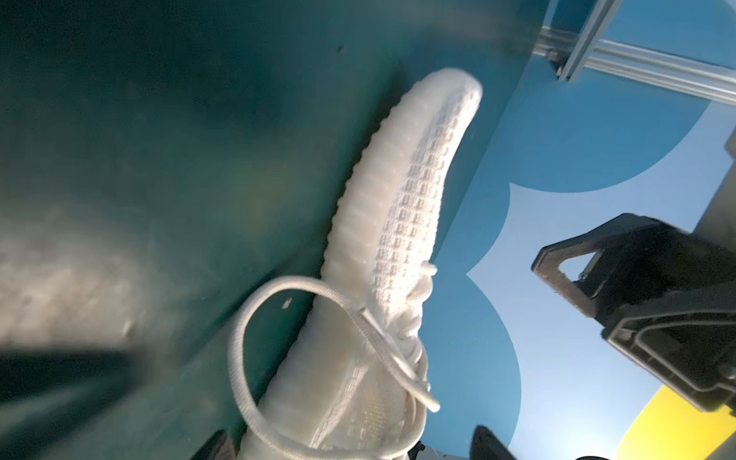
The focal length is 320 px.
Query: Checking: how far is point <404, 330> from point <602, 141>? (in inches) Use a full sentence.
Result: Point <404, 330> and point <602, 141> are 27.2 inches apart.
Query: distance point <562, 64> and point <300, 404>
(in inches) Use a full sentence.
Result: From point <562, 64> to point <300, 404> it is 28.9 inches.
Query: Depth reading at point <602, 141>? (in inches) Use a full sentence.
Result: The camera sees point <602, 141> at a depth of 25.6 inches.
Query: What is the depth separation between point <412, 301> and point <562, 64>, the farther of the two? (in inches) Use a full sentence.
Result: The range offset of point <562, 64> beyond point <412, 301> is 19.2 inches.
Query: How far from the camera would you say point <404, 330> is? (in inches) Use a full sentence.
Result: From the lens, point <404, 330> is about 6.0 inches away.
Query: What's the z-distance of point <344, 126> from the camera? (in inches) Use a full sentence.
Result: The z-distance from the camera to point <344, 126> is 5.0 inches.
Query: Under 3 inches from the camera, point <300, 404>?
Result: no
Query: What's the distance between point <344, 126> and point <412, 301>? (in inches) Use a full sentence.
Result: The estimated distance from point <412, 301> to point <344, 126> is 3.2 inches.
